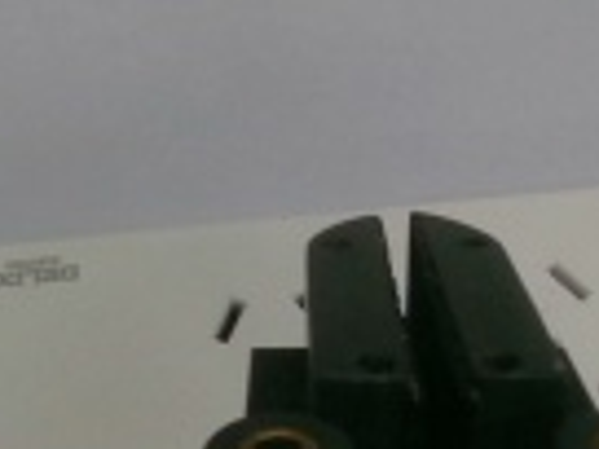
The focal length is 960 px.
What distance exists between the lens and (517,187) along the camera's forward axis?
8.18 inches

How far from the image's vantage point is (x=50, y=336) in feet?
0.491

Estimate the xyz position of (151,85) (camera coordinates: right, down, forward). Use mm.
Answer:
(-34, -31, 218)

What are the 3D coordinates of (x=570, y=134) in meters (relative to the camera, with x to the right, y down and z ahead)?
(0.062, -0.020, 0.219)

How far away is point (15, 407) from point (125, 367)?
0.017 meters

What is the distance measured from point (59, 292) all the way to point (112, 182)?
0.050 metres

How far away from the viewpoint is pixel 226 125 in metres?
0.213

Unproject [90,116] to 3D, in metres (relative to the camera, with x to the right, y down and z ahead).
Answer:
(-0.046, -0.024, 0.211)

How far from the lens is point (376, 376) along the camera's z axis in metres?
0.077

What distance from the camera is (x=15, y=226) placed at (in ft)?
0.628

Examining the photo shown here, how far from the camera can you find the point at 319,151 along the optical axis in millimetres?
210

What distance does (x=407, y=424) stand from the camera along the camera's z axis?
7.8 centimetres

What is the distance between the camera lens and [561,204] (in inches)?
6.83

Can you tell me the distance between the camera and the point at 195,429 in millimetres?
142

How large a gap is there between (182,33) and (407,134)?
59 mm
